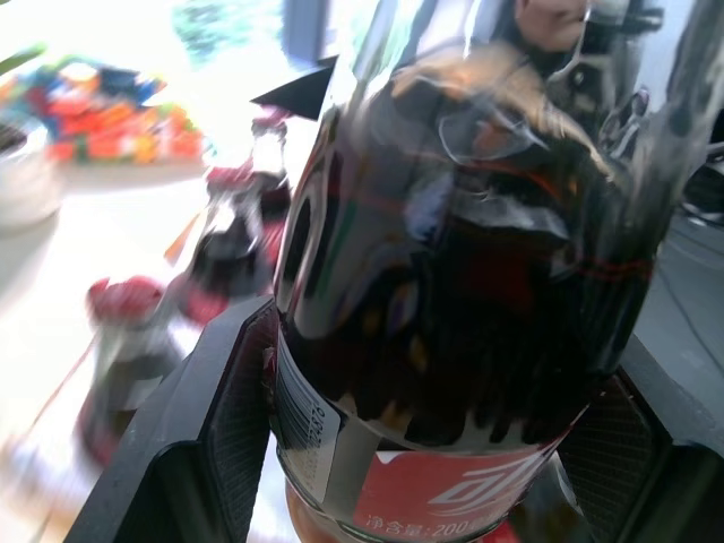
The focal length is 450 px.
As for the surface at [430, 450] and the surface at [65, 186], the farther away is the surface at [65, 186].
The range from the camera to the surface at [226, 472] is six centimetres.
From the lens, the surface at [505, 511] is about eight centimetres away.
